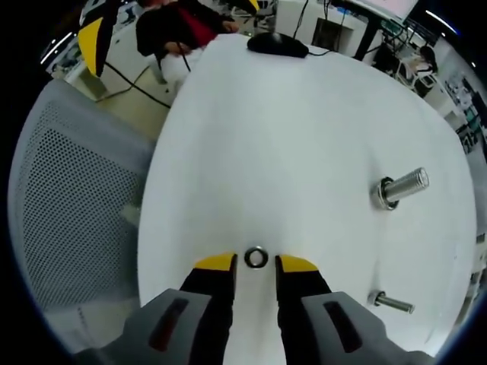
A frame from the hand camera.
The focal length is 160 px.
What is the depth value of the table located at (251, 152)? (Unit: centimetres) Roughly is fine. 15 cm
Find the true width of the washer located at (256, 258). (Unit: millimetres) 20 mm
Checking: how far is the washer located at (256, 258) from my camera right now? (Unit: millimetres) 123 mm
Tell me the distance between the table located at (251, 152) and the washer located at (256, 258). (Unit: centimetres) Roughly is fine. 10 cm
